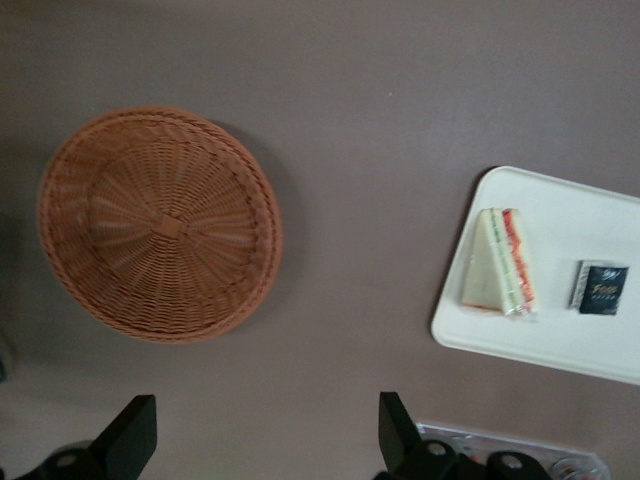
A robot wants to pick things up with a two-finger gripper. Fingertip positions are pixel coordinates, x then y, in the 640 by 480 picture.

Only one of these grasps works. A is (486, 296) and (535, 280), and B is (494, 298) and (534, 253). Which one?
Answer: A

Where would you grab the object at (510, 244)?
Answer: [[490, 277], [532, 272]]

